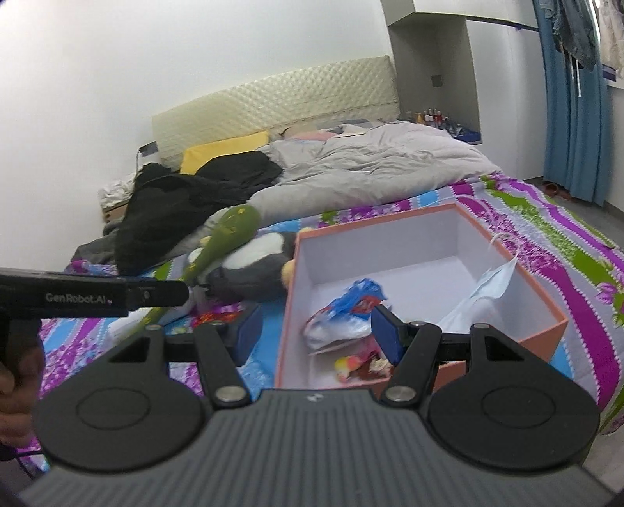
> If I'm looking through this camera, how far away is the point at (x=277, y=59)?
177.0 cm
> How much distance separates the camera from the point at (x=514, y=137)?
164.8 cm
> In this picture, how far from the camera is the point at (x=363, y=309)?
40.0 cm
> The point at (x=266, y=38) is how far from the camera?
168.8 cm
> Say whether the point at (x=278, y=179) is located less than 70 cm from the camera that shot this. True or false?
false
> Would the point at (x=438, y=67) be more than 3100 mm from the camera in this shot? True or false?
false
